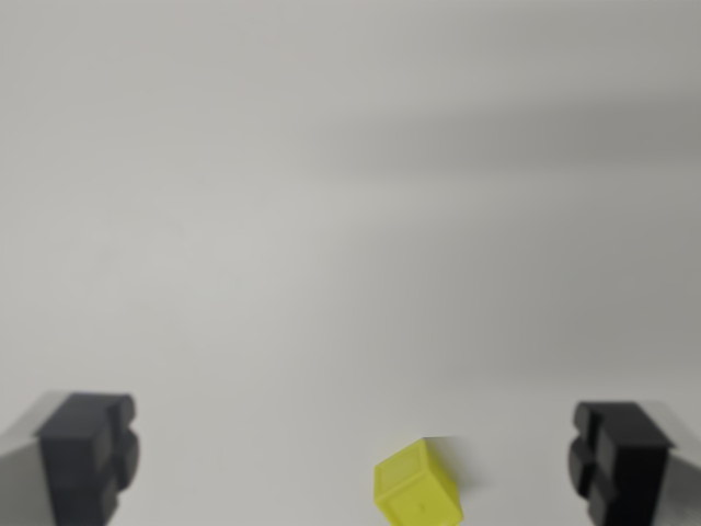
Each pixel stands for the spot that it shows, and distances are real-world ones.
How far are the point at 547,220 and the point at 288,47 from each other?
259mm

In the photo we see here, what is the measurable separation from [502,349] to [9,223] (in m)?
0.448

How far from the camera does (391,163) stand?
0.468 m

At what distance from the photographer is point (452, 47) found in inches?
17.80

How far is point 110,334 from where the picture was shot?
50.3cm

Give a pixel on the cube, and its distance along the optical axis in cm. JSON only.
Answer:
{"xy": [416, 490], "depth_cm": 45.5}

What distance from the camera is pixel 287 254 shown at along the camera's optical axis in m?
0.484

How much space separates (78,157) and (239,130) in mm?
142

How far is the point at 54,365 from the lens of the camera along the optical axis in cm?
51.0

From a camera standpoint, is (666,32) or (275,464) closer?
(666,32)

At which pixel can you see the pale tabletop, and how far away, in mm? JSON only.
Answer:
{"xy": [329, 219], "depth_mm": 478}

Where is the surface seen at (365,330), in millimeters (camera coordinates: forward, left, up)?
(491, -5, -58)

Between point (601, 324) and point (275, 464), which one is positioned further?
point (275, 464)

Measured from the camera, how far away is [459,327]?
48.6 cm

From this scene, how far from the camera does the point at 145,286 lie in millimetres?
495

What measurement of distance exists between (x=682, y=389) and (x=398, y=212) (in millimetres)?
290

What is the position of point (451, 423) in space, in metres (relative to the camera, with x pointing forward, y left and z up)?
(0.499, -0.083, -0.142)

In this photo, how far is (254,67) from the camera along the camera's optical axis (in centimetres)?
46.2

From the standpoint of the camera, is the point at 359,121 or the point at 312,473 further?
the point at 312,473
